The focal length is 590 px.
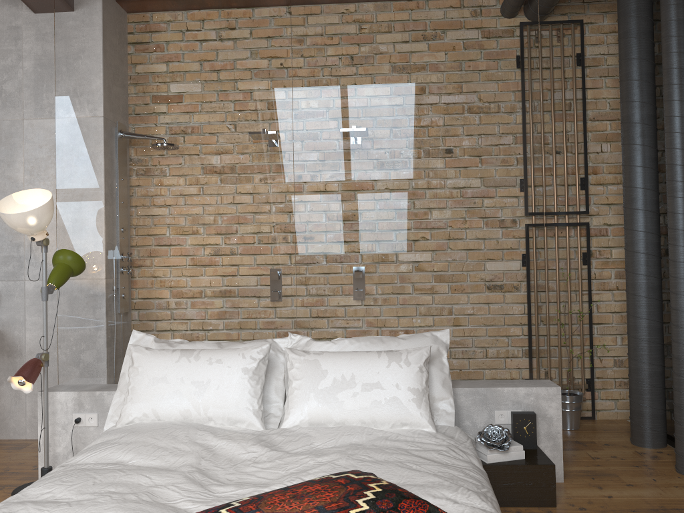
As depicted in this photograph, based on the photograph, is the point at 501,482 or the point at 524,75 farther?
the point at 524,75

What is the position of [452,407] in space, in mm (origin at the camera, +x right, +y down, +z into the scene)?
(545, 746, 2921)

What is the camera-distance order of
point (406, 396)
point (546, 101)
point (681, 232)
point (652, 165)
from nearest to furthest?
point (406, 396)
point (681, 232)
point (652, 165)
point (546, 101)

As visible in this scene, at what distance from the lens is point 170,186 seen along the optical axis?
3.44 metres

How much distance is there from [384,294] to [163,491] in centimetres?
169

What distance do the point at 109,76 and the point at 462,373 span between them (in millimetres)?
2669

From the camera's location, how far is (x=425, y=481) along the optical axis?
2.02 meters

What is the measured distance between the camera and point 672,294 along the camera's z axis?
321 cm

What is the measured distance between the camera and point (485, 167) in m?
3.35

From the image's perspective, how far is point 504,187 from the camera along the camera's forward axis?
3335 mm

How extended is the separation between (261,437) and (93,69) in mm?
2373

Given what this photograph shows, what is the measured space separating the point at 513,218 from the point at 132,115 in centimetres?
228

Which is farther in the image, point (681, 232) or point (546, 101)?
point (546, 101)

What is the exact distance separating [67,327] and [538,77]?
306 cm

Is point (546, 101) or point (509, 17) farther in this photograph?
point (546, 101)

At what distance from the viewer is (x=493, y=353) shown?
3.32 metres

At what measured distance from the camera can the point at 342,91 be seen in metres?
3.40

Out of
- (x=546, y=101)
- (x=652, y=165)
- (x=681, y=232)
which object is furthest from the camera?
(x=546, y=101)

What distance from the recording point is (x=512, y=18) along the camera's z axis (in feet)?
11.0

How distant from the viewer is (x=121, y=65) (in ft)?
11.4

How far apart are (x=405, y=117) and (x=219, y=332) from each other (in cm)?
163

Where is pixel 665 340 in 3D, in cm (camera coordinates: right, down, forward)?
(207, 54, 380)

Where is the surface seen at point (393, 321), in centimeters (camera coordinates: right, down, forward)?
(29, 37, 336)
